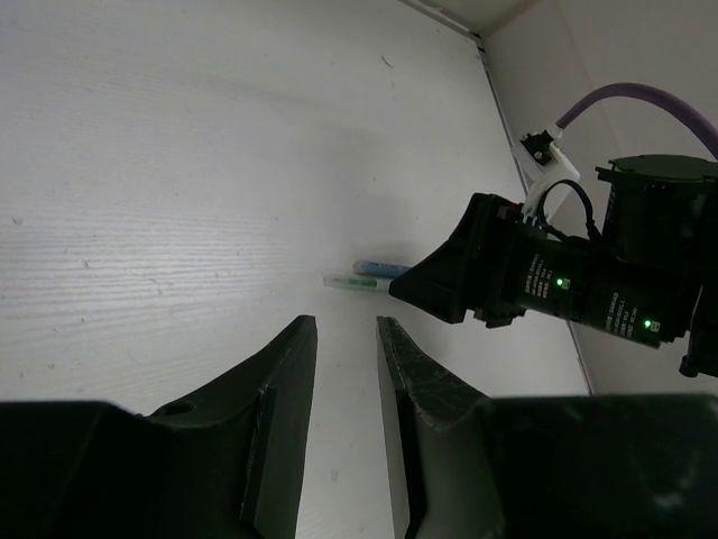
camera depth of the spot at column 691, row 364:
0.249 meters.
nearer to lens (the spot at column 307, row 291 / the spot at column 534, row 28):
The spot at column 307, row 291.
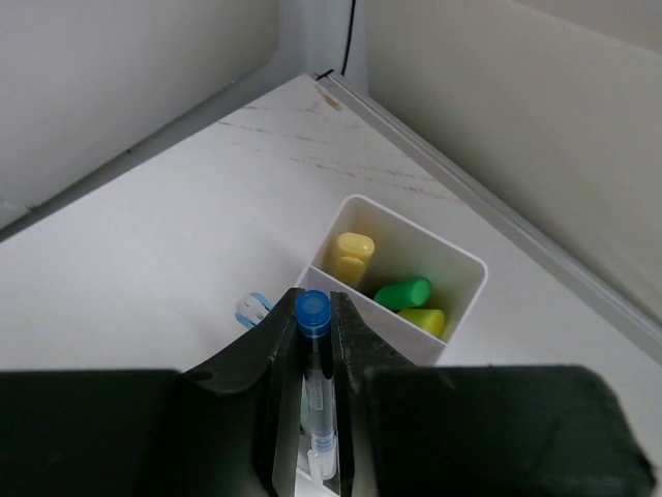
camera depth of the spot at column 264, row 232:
0.383 meters.
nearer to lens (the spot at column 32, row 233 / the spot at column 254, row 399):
The spot at column 254, row 399.
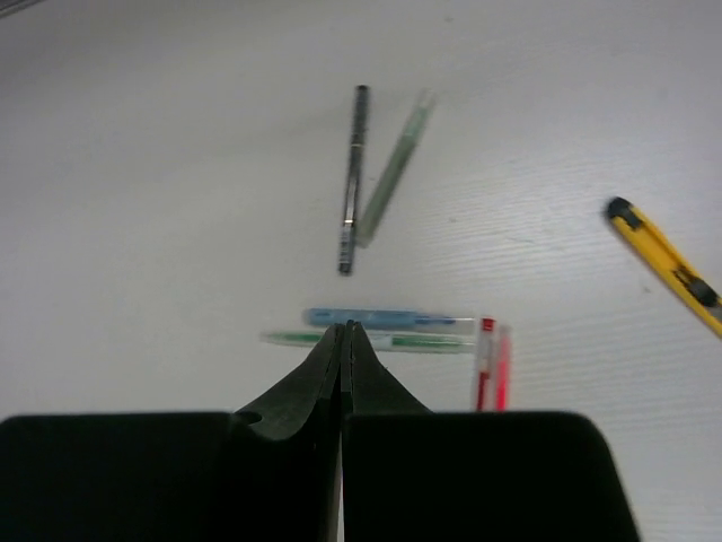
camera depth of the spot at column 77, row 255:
0.397 meters.
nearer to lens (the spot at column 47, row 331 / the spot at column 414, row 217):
The spot at column 414, row 217.
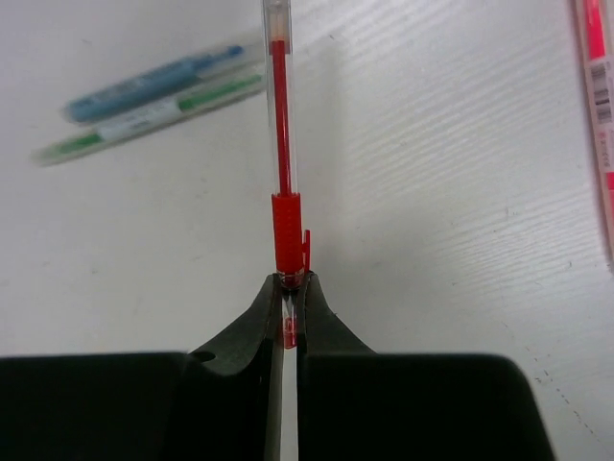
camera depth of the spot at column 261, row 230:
0.208 meters.
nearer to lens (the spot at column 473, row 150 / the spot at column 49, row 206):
The spot at column 473, row 150.
